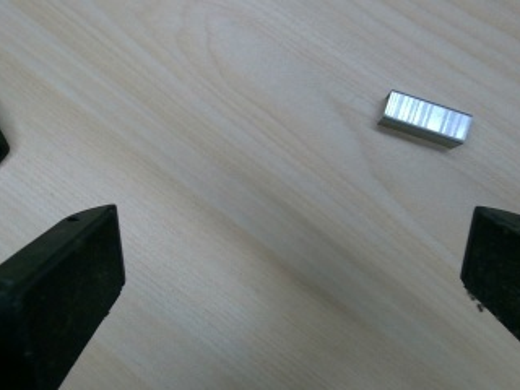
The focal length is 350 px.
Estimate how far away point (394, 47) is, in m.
0.155
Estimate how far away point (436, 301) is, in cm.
14.8
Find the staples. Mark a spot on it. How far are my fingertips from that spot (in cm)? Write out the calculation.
Where the fingertips would meet: at (289, 215), depth ≈ 11.2 cm
Staples: at (428, 117), depth ≈ 14.3 cm
Ahead = object depth − fingertip depth = 14.3 − 11.2 = 3.1 cm
Right of the fingertips ≈ 5.9 cm
Down from the fingertips ≈ -3.8 cm
Total distance = √(ahead² + right² + down²) = √(3.1² + 5.9² + (-3.8)²) = 7.7 cm
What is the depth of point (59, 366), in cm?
6.5
